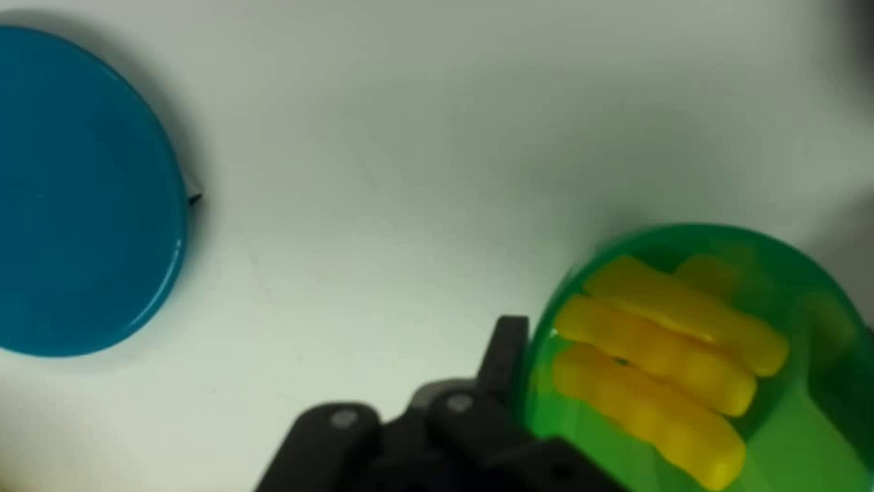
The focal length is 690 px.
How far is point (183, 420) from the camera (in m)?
0.23
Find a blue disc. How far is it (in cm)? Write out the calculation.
Position in the image: (52, 190)
Opposite edges: (65, 40), (65, 357)
Size in the image = 357 - 40 = 317 px
True size ≈ 9.5 cm
Distance = focal length · true size / size in the image = 690 · 9.5 / 317 = 20.7 cm
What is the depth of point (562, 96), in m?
0.20
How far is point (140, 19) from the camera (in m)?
0.20
